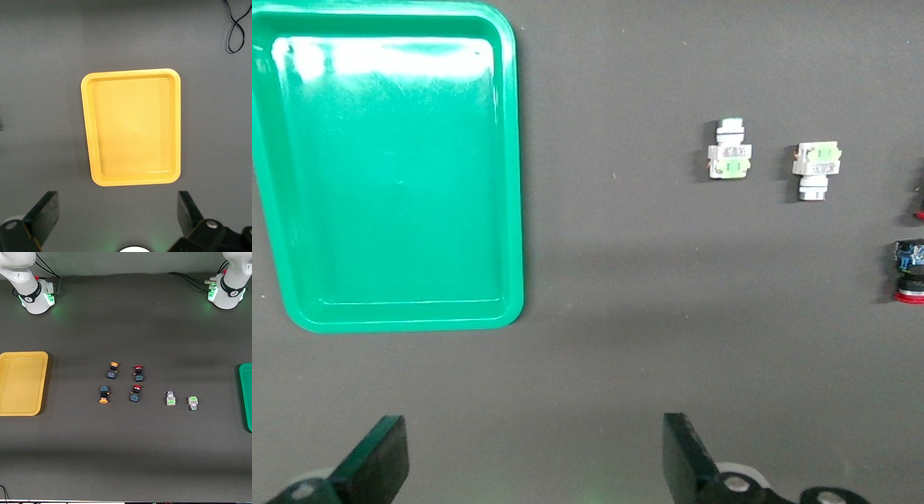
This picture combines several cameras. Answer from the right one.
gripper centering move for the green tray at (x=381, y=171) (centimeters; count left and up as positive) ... 19, 15
